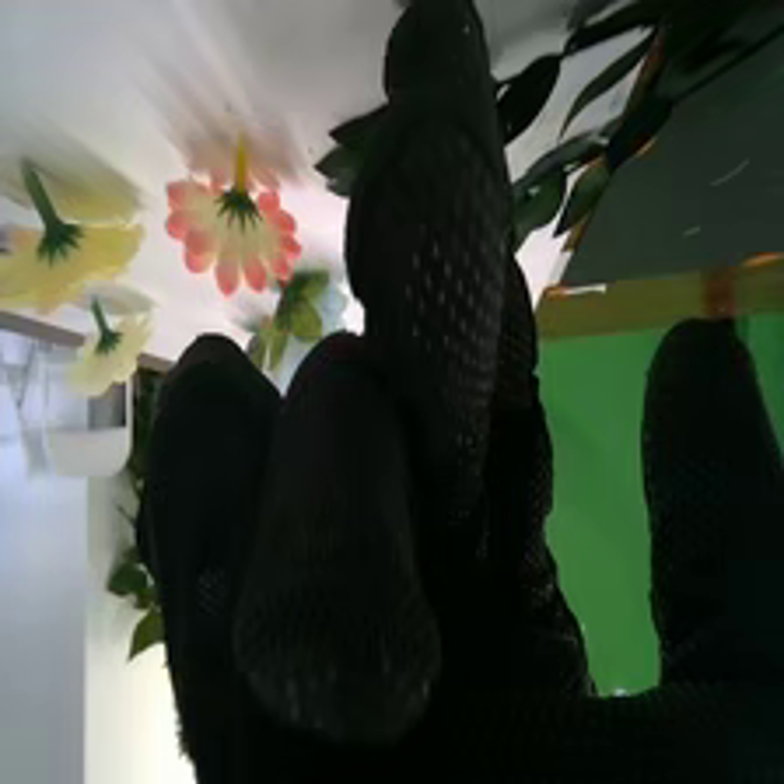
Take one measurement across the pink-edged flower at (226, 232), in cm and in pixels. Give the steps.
Actual size ≈ 3.0 cm
Edge pixels: (186, 256), (277, 203)
Size in pixels = √((277 − 186)² + (256 − 203)²) = 105 px
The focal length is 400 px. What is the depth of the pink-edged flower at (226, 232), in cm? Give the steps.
Depth = focal length × actual size / size in pixels = 400 × 3.0 / 105 = 11.4 cm
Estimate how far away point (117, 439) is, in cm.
242.7
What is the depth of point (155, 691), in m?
2.769
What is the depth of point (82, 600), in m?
2.387
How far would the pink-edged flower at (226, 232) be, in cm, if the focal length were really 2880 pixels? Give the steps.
Depth = focal length × actual size / size in pixels = 2880 × 3.0 / 105 = 82.3 cm
